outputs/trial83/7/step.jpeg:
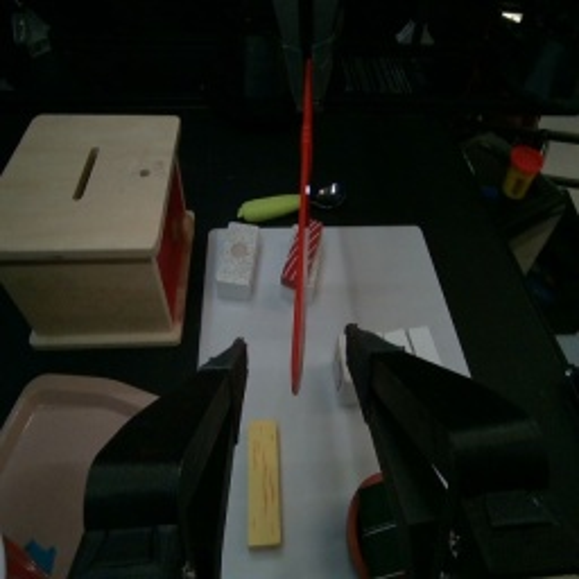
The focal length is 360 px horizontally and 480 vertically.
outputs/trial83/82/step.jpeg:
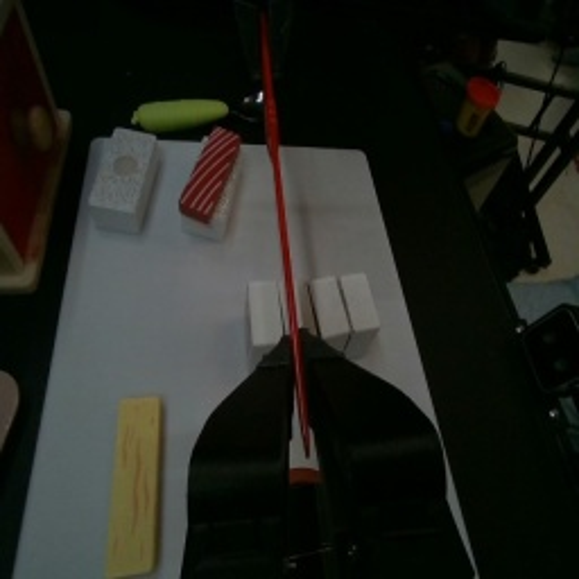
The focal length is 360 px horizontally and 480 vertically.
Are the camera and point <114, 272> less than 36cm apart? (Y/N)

Y

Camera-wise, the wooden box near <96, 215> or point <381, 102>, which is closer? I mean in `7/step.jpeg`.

The wooden box near <96, 215> is in front.

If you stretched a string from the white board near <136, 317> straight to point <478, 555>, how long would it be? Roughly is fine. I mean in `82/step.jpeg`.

~27cm

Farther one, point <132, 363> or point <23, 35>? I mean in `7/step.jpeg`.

Point <23, 35> is more distant.

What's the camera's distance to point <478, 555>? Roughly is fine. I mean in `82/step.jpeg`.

It's roughly 24cm from the lens.

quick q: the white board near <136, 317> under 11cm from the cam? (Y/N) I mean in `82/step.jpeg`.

N

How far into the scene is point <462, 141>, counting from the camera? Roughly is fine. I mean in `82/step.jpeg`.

Point <462, 141> sits about 68cm away.

